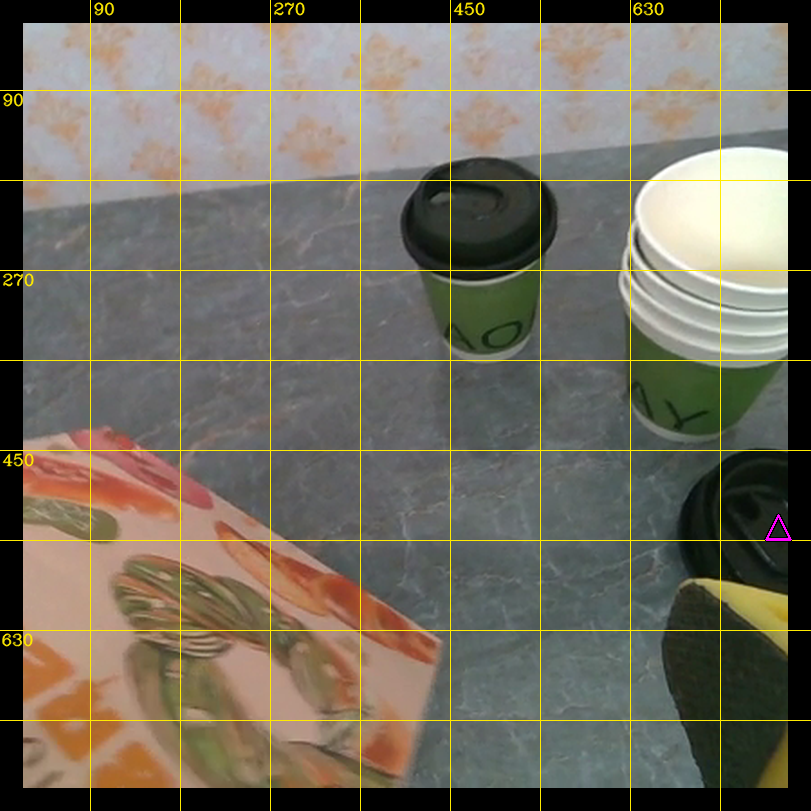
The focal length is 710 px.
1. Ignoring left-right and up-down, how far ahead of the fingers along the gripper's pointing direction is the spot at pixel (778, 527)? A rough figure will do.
about 21 centimeters
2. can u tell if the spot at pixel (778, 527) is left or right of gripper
right
